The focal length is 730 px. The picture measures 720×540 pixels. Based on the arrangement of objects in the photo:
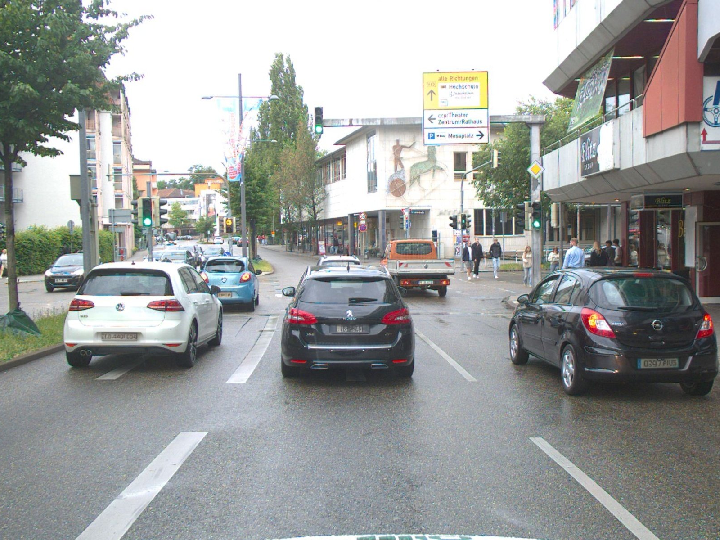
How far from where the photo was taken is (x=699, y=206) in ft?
63.4

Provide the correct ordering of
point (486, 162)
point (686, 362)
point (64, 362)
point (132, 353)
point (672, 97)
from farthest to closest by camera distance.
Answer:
point (486, 162)
point (672, 97)
point (64, 362)
point (132, 353)
point (686, 362)

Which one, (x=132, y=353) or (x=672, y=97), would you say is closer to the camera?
(x=132, y=353)

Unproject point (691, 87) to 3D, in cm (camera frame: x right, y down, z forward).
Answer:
(591, -311, 1281)

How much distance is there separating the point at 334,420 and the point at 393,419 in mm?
1577

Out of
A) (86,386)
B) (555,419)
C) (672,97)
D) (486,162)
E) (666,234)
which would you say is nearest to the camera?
(555,419)

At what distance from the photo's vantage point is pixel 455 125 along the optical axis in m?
22.8

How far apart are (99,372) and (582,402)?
248 inches

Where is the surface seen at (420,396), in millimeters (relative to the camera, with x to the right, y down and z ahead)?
(692, 1382, 8345)

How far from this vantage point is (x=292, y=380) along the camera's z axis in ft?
31.1

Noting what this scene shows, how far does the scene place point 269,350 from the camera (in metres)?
12.3

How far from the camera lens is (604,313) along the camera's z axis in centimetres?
811

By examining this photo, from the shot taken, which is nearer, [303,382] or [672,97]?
[303,382]

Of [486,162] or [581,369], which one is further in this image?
[486,162]

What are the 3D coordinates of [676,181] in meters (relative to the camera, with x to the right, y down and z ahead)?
(6.81, -1.82, 15.48)

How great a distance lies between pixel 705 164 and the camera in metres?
13.2

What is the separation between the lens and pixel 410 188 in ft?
181

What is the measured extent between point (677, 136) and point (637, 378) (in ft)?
23.7

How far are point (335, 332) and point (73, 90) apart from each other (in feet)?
18.8

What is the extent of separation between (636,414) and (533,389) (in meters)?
1.45

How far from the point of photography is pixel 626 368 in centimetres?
793

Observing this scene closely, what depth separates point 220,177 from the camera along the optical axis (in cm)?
4157

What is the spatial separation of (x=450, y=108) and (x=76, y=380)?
16060 mm
